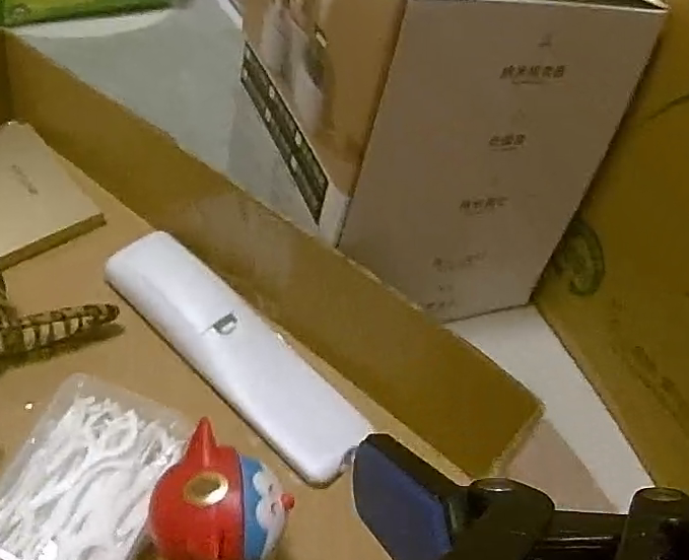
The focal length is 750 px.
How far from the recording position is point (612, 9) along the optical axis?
265 millimetres

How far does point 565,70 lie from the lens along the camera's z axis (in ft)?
0.914

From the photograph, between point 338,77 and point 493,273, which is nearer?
point 338,77

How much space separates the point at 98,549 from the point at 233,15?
1.384ft

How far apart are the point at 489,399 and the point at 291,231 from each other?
0.342ft

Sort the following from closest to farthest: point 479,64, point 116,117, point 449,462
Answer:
point 479,64 → point 449,462 → point 116,117

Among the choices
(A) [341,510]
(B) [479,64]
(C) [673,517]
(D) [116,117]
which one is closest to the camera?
(C) [673,517]

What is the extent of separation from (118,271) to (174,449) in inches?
4.02

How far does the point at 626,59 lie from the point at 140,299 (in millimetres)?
234

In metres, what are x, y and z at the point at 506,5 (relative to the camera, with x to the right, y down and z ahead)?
(0.058, -0.091, 0.243)

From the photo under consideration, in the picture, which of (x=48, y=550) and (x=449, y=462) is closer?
(x=48, y=550)

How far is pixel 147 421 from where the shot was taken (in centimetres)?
27.2

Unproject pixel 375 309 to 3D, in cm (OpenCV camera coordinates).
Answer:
(1.3, 1.2, 30.5)

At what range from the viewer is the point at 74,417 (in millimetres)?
266

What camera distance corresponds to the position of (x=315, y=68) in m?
0.286

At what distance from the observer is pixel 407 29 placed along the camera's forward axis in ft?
0.773

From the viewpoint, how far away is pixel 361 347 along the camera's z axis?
0.321 m

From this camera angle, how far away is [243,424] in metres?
0.313

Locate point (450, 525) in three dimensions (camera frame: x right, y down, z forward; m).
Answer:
(0.015, 0.032, 0.098)

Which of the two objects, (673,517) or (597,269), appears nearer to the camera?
(673,517)

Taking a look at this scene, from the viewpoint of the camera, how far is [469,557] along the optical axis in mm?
80

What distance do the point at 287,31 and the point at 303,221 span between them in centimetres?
8.0

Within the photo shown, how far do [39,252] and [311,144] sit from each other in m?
0.146
